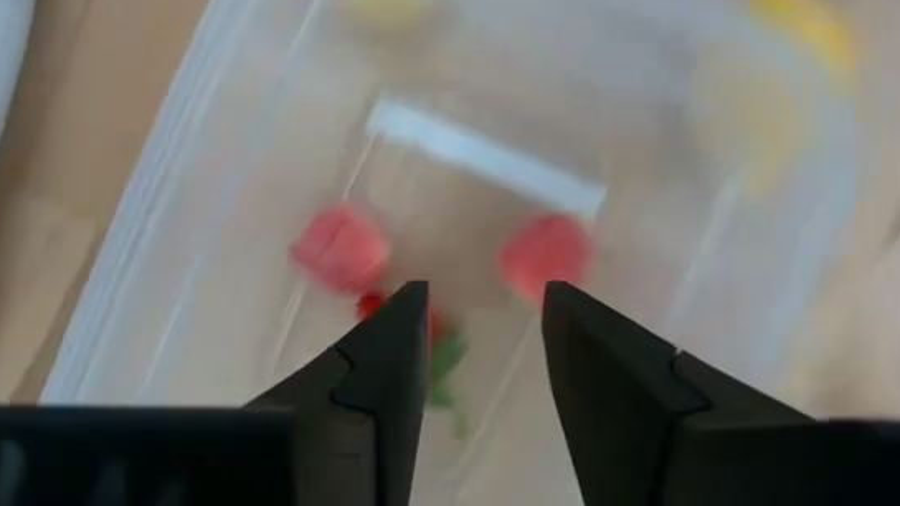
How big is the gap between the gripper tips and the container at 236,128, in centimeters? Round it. I estimate 11 cm.
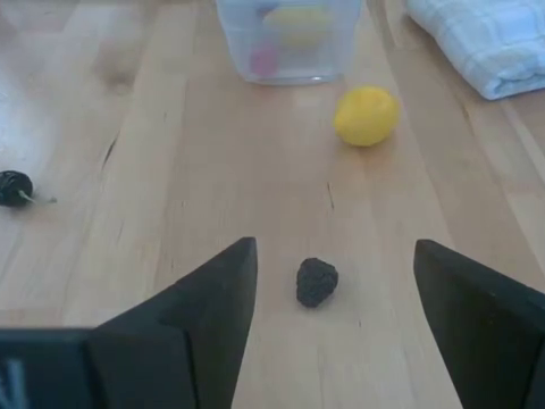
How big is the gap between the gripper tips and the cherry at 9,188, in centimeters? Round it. I estimate 24 cm.
